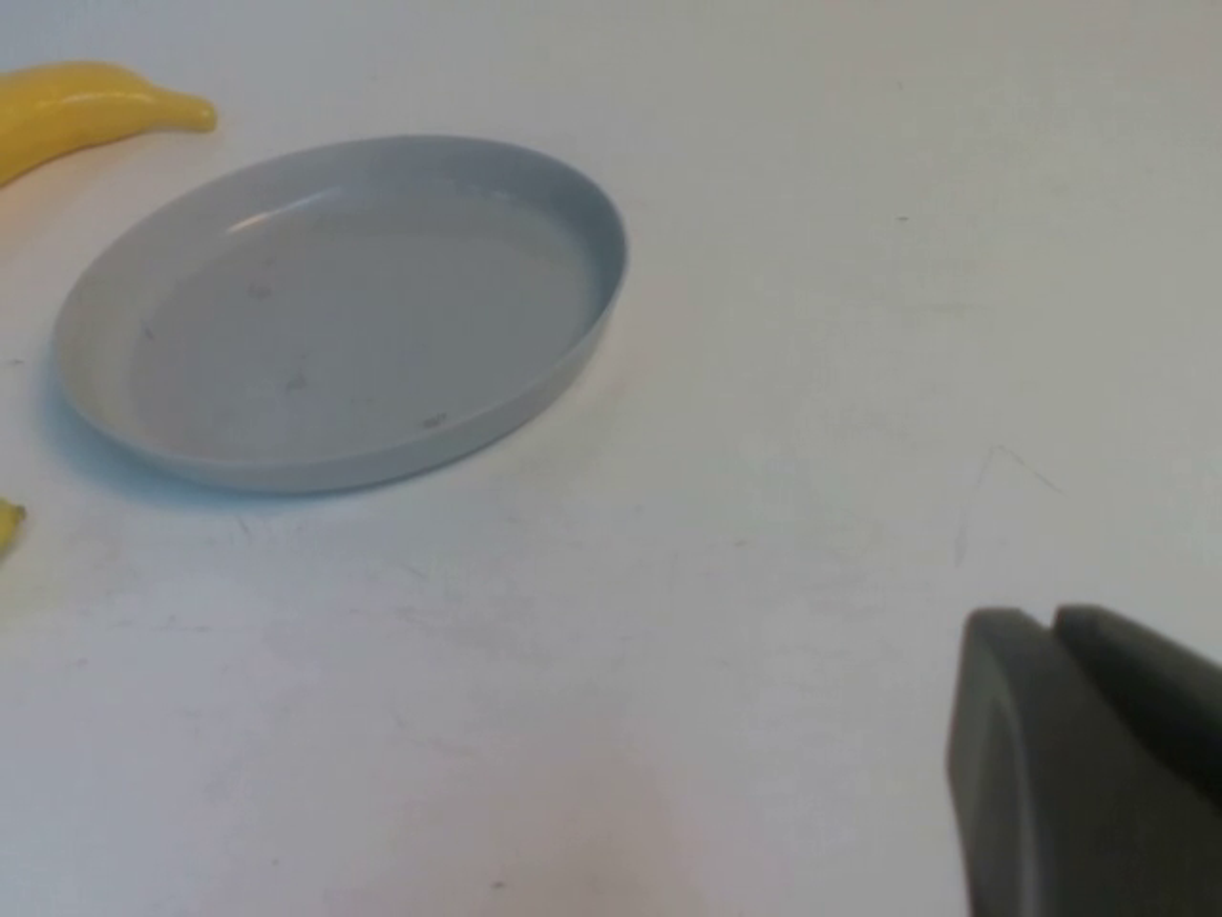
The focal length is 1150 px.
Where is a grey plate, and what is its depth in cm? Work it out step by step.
Location: (346, 308)
Endpoints: (59, 388), (624, 247)
Apparent size = √((624 - 59)² + (388 - 247)²) = 582 px
Real size ≈ 18.3 cm
Distance = focal length × real size / apparent size = 1150 × 18.3 / 582 = 36.2 cm
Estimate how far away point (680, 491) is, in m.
0.320
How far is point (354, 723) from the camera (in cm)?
27.3
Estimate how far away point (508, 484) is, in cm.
32.9
